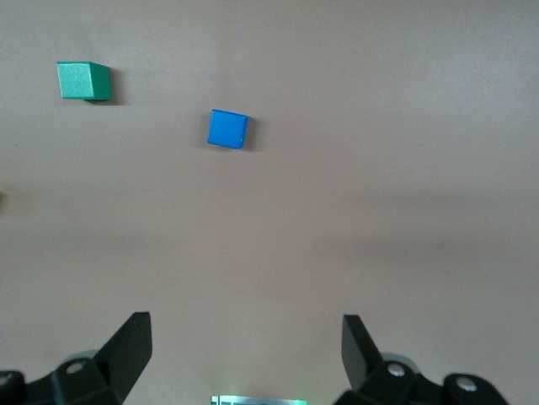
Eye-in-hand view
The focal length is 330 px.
what is distance of the blue block located at column 227, row 126 to the camera
Answer: About 18.4 inches
Estimate the blue block located at column 227, row 126's real width, not how big it looks in the image.
Answer: About 2.1 inches
